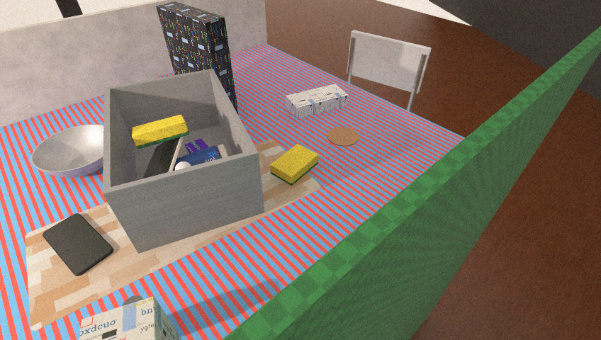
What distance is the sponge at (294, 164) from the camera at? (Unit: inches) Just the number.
30.5
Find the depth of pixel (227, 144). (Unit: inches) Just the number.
34.4
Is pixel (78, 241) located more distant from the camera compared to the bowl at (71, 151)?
No
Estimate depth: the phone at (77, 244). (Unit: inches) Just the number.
24.8
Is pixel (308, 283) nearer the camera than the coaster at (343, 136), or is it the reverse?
pixel (308, 283)
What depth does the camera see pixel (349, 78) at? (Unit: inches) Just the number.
72.8
